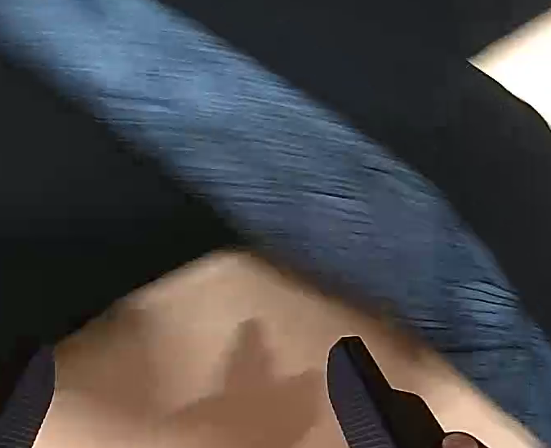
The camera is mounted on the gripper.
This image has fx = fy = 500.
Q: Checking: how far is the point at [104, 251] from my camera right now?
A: Approximately 163 mm.
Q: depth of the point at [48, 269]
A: Approximately 154 mm.
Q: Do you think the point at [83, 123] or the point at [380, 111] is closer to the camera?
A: The point at [83, 123].
